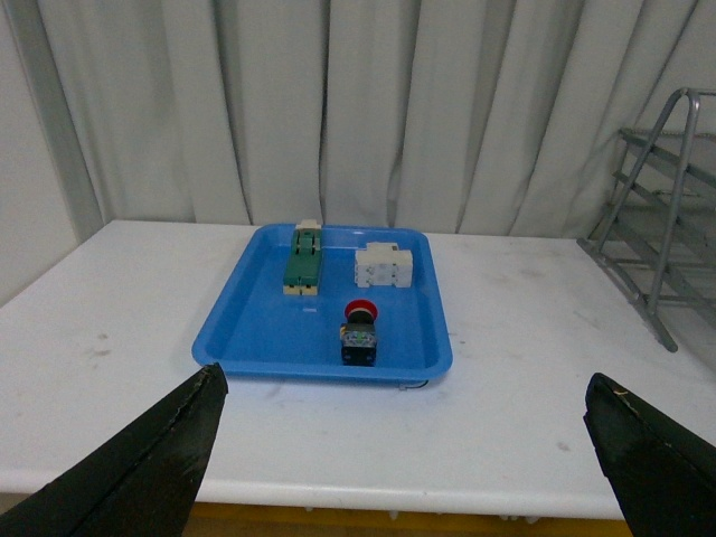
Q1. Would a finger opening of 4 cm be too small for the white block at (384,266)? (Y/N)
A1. Y

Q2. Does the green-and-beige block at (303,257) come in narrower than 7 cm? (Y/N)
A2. Y

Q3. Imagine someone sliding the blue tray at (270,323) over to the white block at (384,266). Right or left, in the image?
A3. right

